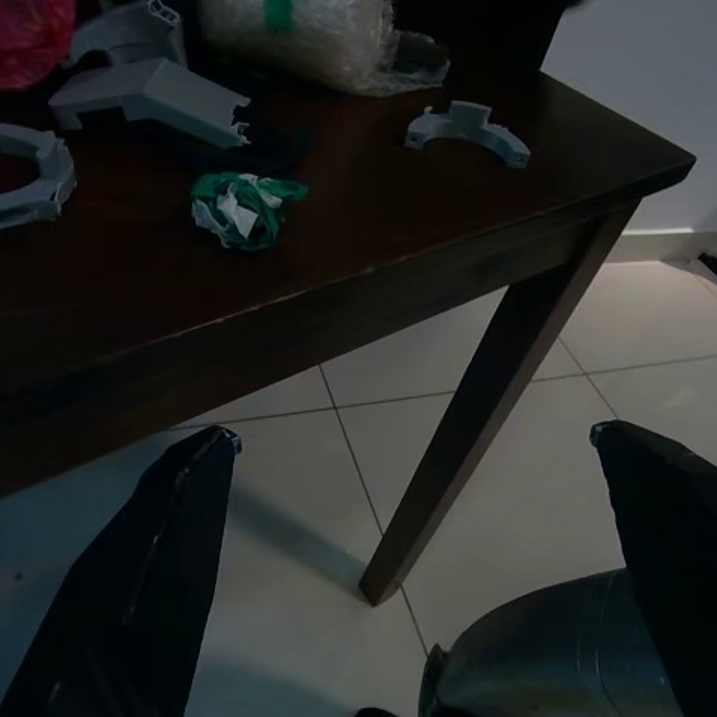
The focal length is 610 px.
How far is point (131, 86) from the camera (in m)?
0.28
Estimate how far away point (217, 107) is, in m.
0.30
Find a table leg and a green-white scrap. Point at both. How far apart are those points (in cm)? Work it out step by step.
Table leg: at (466, 423), depth ≈ 59.1 cm
Green-white scrap: at (244, 205), depth ≈ 24.3 cm
Difference across the image ≈ 19.6 cm
Depth difference = 59.1 - 24.3 = 34.8 cm
Distance = √(difference across the image² + depth difference²) = √(19.6² + 34.8²) = 39.9 cm
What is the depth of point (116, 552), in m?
0.08
